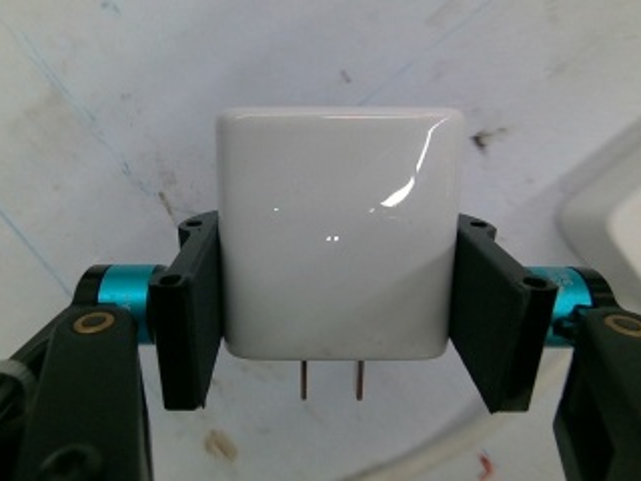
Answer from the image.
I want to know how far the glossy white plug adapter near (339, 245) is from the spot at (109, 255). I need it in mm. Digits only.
122
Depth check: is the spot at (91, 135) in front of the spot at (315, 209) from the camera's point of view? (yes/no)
No.
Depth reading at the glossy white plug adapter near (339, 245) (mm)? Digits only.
91
